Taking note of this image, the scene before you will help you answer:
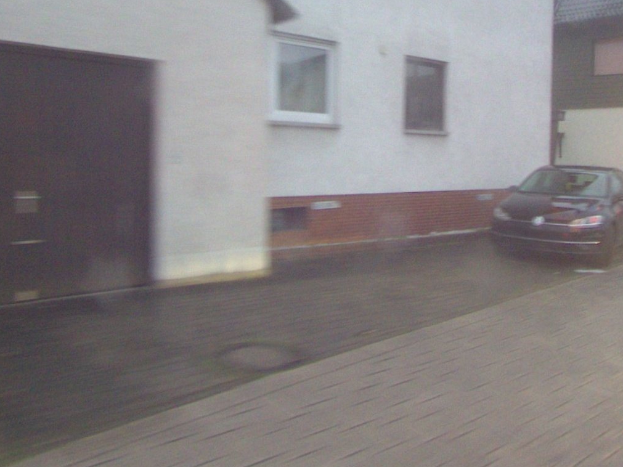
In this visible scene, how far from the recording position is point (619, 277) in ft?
26.3

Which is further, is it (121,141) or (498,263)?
(498,263)

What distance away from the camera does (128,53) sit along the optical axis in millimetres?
5968

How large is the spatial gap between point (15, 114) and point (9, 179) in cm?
56

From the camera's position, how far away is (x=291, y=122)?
29.9 feet

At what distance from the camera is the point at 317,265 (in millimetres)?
8042

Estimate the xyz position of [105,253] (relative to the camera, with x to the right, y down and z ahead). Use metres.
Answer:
(-2.04, 0.18, 6.13)

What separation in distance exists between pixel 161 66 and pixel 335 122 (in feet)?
12.8

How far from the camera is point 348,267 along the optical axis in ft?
26.6

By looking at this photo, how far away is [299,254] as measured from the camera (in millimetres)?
8898

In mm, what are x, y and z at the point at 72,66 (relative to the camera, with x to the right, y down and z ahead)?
(-2263, -1522, 5690)

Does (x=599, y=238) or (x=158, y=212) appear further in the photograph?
(x=599, y=238)

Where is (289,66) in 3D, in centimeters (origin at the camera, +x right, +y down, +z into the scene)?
(-34, -256, 951)

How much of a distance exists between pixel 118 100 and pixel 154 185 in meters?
0.92

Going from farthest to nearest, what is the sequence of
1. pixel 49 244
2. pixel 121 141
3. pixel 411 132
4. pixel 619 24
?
1. pixel 619 24
2. pixel 411 132
3. pixel 121 141
4. pixel 49 244

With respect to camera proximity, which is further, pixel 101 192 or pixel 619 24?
pixel 619 24

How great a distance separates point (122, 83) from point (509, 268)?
5.72m

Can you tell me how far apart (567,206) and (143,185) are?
19.5 ft

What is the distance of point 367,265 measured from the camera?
835 cm

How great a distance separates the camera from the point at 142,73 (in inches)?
244

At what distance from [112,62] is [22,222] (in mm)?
1700

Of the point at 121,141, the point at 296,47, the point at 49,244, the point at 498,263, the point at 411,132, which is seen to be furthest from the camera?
the point at 411,132

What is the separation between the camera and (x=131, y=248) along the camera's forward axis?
6360 mm
